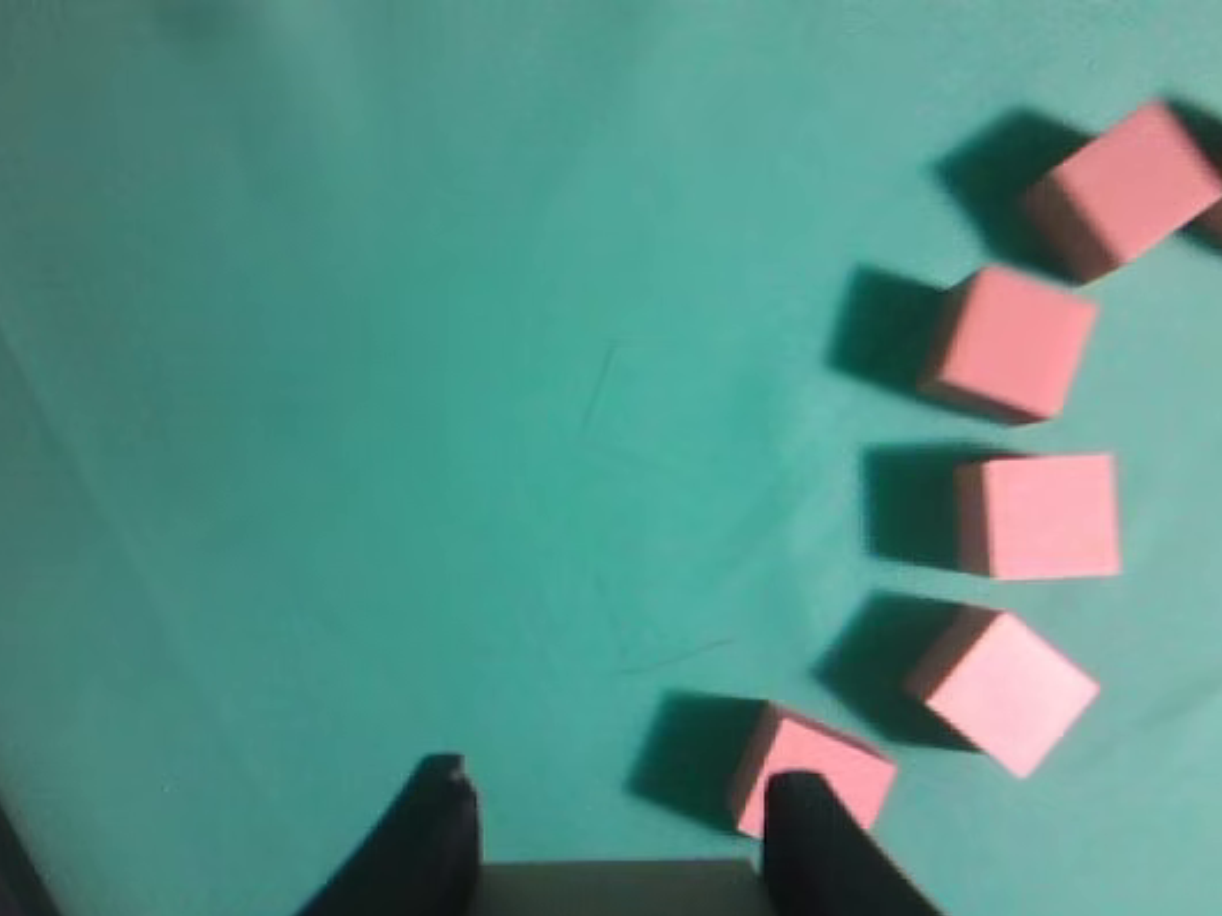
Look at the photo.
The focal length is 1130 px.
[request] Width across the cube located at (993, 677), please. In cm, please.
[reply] About 3.7 cm across.
